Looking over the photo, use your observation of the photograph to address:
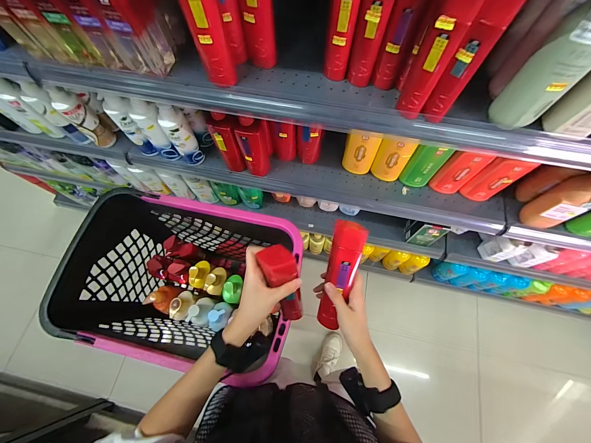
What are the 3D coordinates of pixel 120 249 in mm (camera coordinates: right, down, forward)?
(-525, 83, 774)

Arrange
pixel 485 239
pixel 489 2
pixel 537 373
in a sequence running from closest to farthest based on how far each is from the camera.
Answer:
1. pixel 489 2
2. pixel 485 239
3. pixel 537 373

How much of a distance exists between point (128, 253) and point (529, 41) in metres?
1.041

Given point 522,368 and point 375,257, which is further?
point 522,368

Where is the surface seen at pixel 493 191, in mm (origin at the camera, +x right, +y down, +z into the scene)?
(537, -82, 702)

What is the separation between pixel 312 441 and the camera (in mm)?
332

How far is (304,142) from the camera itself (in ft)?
2.444

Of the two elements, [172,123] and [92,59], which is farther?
[172,123]

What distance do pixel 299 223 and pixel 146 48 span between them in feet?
2.595

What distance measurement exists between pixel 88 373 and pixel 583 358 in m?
2.545

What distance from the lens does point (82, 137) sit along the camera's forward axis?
846 millimetres

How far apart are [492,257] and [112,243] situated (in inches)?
50.95

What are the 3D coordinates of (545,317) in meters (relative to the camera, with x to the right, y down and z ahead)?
(1.419, 0.543, 1.463)

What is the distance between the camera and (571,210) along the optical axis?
0.619 m

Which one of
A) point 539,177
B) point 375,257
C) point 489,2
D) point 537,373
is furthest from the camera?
point 537,373

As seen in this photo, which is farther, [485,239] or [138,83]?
[485,239]

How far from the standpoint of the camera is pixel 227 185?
1.046m

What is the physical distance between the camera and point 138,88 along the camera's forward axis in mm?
589

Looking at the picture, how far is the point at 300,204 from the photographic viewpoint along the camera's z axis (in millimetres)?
1103

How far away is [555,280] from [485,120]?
3.298 ft

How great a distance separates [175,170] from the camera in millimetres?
956

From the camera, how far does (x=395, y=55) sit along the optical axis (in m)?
0.443

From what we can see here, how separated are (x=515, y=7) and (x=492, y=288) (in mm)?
1244
